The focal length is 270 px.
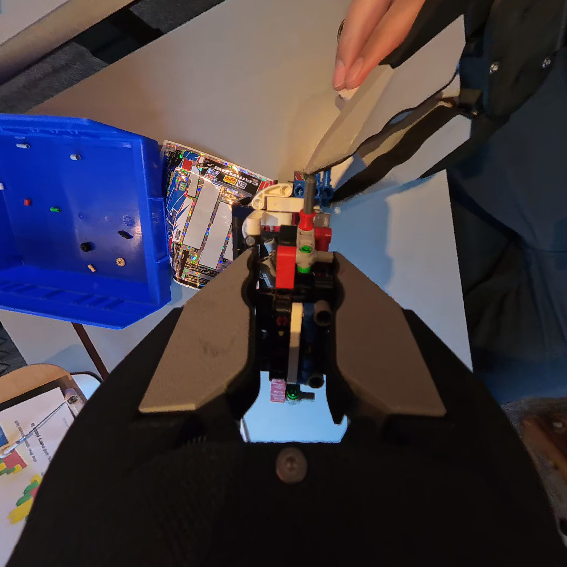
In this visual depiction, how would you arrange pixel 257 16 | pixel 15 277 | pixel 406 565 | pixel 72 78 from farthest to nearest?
1. pixel 72 78
2. pixel 15 277
3. pixel 257 16
4. pixel 406 565

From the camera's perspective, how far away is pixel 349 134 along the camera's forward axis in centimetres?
14.3

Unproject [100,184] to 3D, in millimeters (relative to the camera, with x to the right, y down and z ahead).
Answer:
(-247, -135, 372)

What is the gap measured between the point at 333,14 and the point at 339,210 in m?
0.186

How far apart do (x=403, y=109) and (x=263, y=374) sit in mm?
381

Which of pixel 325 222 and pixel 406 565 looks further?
pixel 325 222

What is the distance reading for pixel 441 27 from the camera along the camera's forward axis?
123 millimetres

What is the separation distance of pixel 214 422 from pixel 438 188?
0.317 metres

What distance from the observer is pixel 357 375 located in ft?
0.230

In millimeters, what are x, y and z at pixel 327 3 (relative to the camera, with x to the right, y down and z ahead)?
(43, -271, 251)

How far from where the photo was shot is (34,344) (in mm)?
514

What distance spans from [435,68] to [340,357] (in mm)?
158

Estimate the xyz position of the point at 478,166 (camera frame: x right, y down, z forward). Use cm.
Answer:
(27.1, -16.2, 35.5)

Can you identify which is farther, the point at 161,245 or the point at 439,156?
the point at 161,245

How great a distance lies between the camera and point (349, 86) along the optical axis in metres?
0.171

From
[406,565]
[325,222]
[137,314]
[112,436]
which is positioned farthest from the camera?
[137,314]

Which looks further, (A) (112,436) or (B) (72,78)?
(B) (72,78)

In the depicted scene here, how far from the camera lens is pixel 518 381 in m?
0.426

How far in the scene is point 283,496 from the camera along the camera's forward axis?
4.7 cm

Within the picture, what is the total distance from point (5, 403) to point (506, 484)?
1.828 feet

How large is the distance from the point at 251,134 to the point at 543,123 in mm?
356

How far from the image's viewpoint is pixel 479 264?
1.508 feet

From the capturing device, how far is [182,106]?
1.034ft
